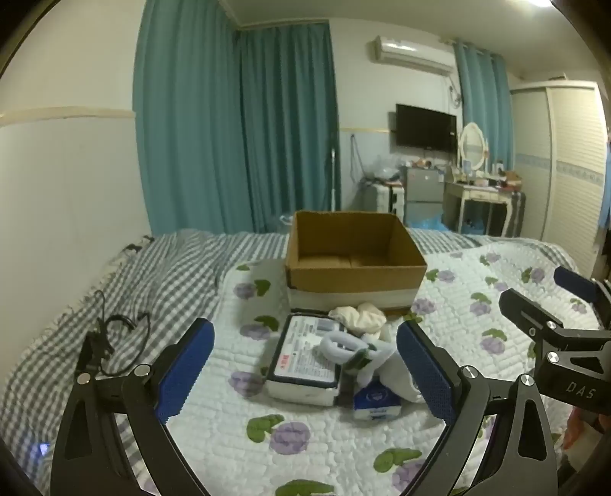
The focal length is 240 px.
Could you work out the distance between the spot at pixel <459, 95> and the spot at pixel <242, 171>? Answer in centimeters. A rough figure will do. Number only. Answer: 253
depth of the spot at pixel <205, 285>
Answer in centimeters. A rough figure will do. Number only. Answer: 44
What's the distance from my viewpoint to the spot at pixel <242, 235>? Answer in centimeters. A rough figure will do. Number only. Answer: 69
